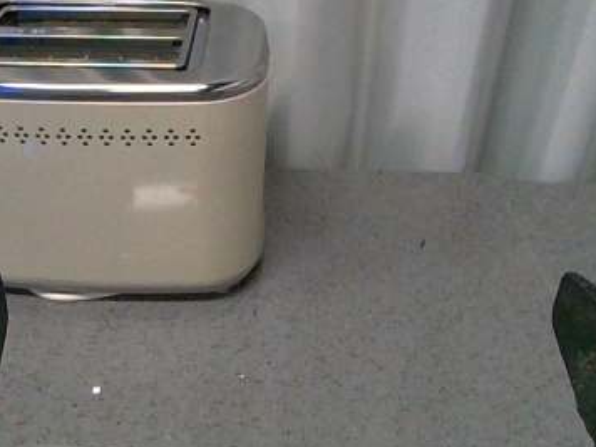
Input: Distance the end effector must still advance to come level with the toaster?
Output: 28.1 centimetres
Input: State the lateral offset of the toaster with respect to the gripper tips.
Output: Left by 8.6 centimetres
